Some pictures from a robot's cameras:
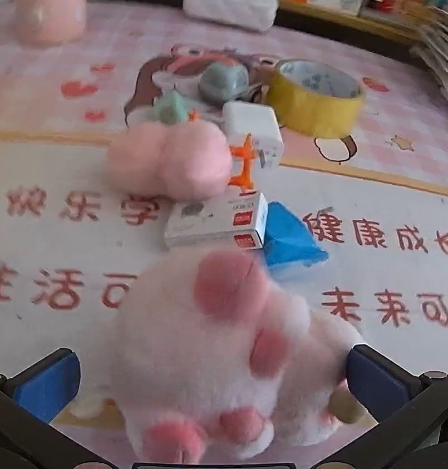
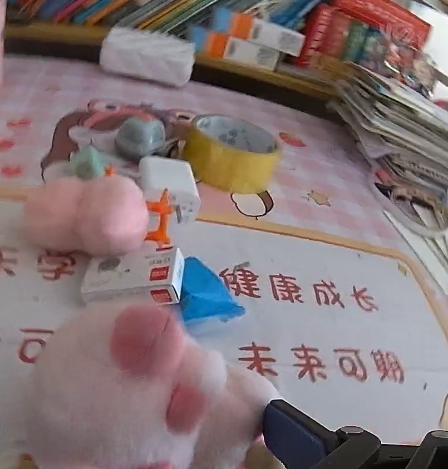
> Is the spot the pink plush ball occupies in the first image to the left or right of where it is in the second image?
right
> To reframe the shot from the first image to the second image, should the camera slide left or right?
right
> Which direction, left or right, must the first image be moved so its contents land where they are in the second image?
left
